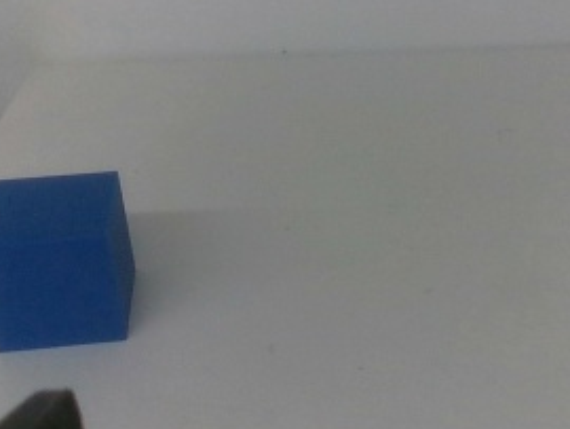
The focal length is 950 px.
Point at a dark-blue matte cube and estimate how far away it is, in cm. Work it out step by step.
Position in the image: (49, 248)
Endpoints: (43, 178), (60, 344)
Size in the image = √((60 - 43)² + (344 - 178)²) = 167 px
Physical size ≈ 6.9 cm
Distance = focal length · physical size / size in the image = 950 · 6.9 / 167 = 39.3 cm
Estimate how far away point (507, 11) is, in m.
0.616
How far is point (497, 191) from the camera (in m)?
0.476
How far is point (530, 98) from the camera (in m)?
0.565
